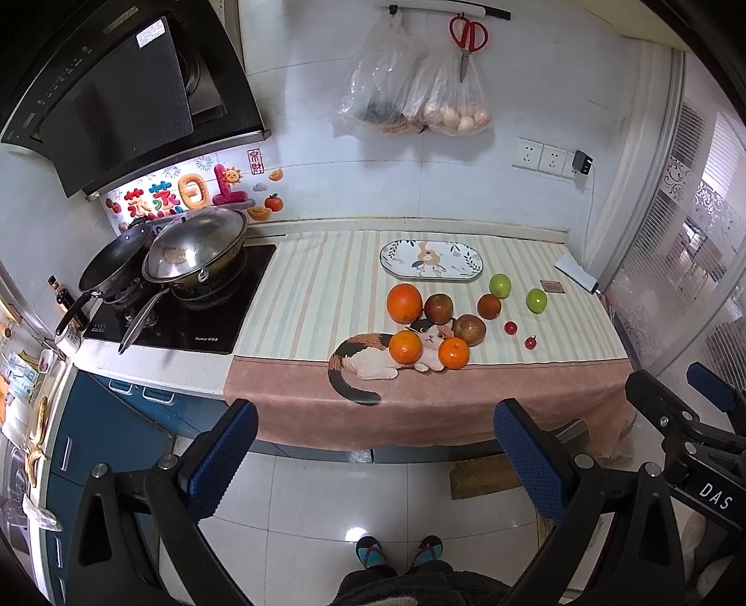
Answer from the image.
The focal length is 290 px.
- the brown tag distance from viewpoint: 71 cm.
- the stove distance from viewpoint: 63 cm.
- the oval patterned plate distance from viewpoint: 76 cm.
